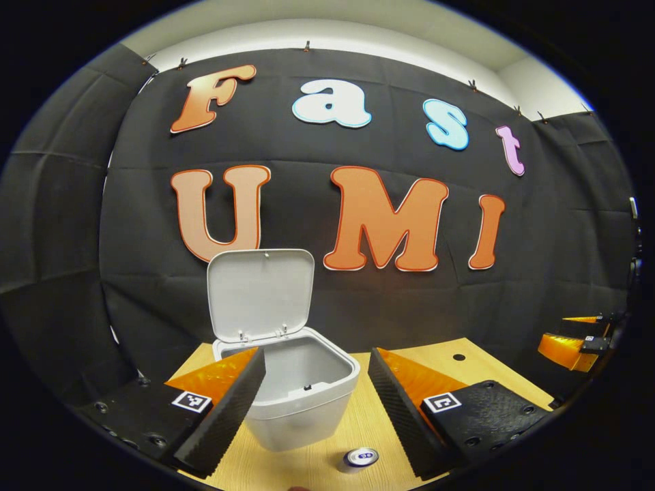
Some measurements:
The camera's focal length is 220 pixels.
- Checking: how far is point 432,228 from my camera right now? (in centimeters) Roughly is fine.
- It's roughly 62 centimeters from the lens.
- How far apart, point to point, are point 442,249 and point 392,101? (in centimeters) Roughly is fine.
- Approximately 59 centimeters.
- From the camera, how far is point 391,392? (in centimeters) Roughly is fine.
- It's roughly 9 centimeters from the lens.
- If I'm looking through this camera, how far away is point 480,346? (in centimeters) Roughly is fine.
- Estimated at 79 centimeters.
